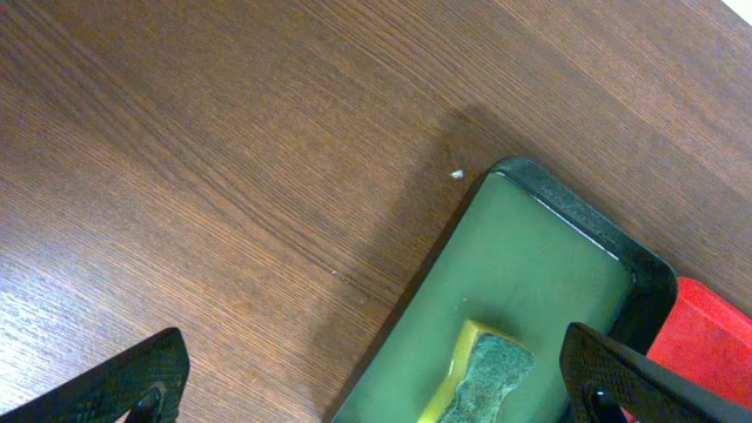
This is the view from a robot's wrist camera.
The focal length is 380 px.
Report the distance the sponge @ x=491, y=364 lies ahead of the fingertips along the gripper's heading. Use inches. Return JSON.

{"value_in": 5.5}

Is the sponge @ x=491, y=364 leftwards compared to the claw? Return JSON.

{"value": false}

